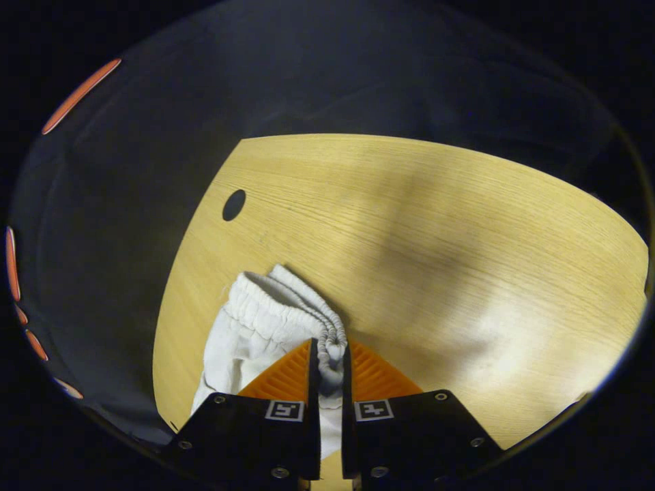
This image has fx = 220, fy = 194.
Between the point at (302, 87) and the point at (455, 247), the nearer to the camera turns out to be the point at (455, 247).
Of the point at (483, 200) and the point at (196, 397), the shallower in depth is the point at (483, 200).
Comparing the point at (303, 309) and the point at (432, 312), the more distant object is the point at (303, 309).
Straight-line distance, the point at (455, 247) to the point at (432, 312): 0.056 meters.
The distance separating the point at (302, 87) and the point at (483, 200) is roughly 0.407 meters.
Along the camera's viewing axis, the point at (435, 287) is 0.137 meters out.
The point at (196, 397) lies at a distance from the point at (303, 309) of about 0.246 meters.
